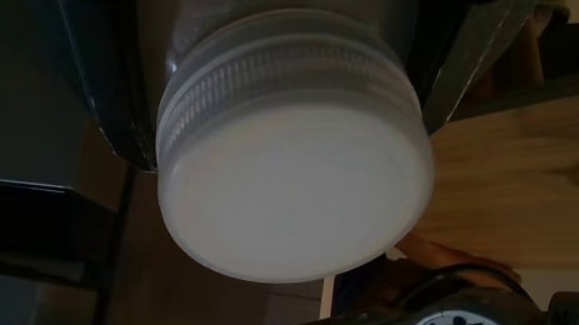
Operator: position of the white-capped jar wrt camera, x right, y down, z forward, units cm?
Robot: [0.7, -2.6, 6.3]
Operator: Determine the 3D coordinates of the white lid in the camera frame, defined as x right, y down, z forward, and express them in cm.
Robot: [1.0, -0.8, 6.1]
